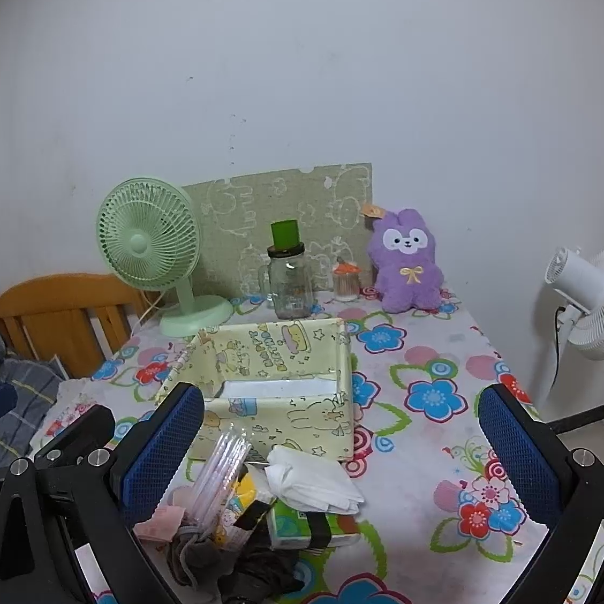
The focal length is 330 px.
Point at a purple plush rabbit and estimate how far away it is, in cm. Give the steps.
Pixel: (405, 263)
Opposite edges: (374, 267), (435, 256)
Size in pixels = sqrt((435 - 374)**2 + (267 - 256)**2) = 62 px
Real size ~ 12.2 cm
Depth = focal length * real size / size in pixels = 330 * 12.2 / 62 = 64.9 cm
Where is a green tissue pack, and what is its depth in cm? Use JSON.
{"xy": [301, 525], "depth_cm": 20.8}
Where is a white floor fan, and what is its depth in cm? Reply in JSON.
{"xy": [595, 300], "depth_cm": 57.5}
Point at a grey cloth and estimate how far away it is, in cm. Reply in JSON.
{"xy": [189, 552], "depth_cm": 17.5}
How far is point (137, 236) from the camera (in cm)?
47.2
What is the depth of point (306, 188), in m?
0.68
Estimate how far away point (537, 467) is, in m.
0.07
